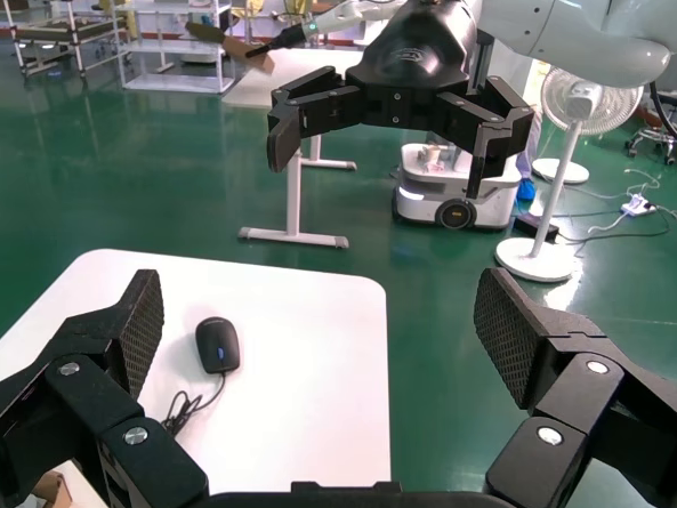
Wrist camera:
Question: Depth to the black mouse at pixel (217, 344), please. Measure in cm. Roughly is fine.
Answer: about 63 cm

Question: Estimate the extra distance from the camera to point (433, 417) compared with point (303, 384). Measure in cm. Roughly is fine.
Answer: about 62 cm

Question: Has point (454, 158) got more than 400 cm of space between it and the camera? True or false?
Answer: false

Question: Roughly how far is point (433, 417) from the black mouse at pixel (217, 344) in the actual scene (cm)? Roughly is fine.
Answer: about 79 cm

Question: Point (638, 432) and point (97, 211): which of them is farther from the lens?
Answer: point (97, 211)

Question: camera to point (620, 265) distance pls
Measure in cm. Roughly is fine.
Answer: about 193 cm

